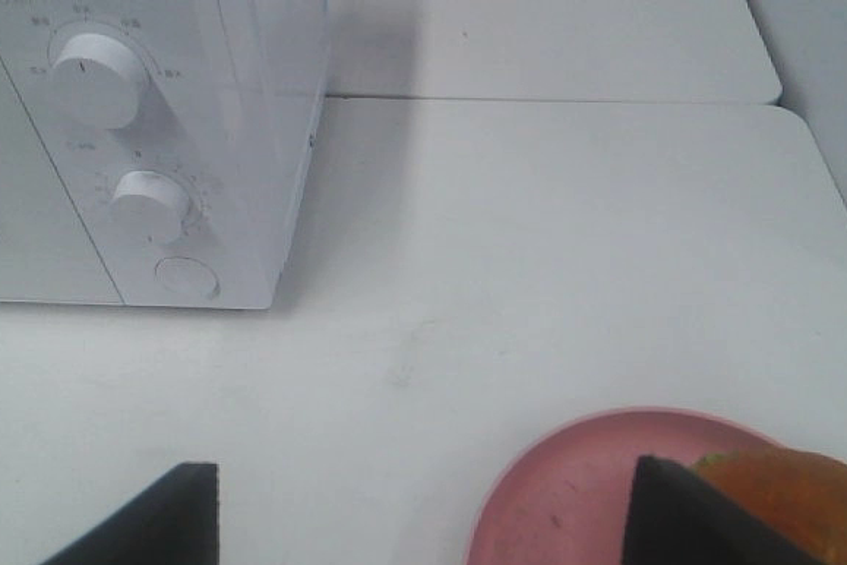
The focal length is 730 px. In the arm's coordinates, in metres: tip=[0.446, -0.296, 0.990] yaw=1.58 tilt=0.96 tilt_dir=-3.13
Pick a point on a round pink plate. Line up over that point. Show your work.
Round pink plate: pixel (568, 558)
Going straight down, the gripper lands: below the image
Offset right in the image ≈ 0.078 m
Offset up in the image ≈ 0.065 m
Image right, in the arm's axes = (cos(yaw), sin(yaw)) = (cos(1.58), sin(1.58)) = (-0.009, 1.000)
Image up, in the arm's axes = (-sin(yaw), cos(yaw)) = (-1.000, -0.009)
Move = offset right * image right + offset up * image up = 0.078 * (-0.009, 1.000) + 0.065 * (-1.000, -0.009) = (-0.066, 0.077) m
Goal = tip + move = (0.446, -0.296) + (-0.066, 0.077) = (0.380, -0.219) m
Length of the move = sqrt((-0.066)^2 + 0.077^2) = 0.101 m
Lined up already (within 0.02 m)? 0.101 >= 0.02, so no
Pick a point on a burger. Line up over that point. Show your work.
Burger: pixel (812, 504)
Going straight down, the gripper lands: below the image
Offset right in the image ≈ 0.153 m
Offset up in the image ≈ 0.058 m
Image right, in the arm's axes = (cos(yaw), sin(yaw)) = (cos(1.58), sin(1.58)) = (-0.009, 1.000)
Image up, in the arm's axes = (-sin(yaw), cos(yaw)) = (-1.000, -0.009)
Move = offset right * image right + offset up * image up = 0.153 * (-0.009, 1.000) + 0.058 * (-1.000, -0.009) = (-0.059, 0.152) m
Goal = tip + move = (0.446, -0.296) + (-0.059, 0.152) = (0.387, -0.144) m
Length of the move = sqrt((-0.059)^2 + 0.152^2) = 0.163 m
Lined up already (within 0.02 m)? 0.163 >= 0.02, so no
